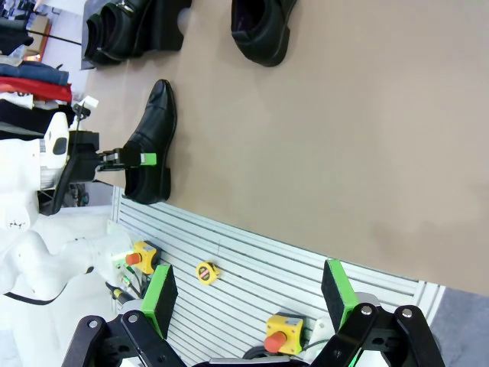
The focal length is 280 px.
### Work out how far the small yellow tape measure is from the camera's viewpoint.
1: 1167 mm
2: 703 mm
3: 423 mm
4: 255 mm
2

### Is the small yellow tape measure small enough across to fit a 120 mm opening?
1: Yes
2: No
1

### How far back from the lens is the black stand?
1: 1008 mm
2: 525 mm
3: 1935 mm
2

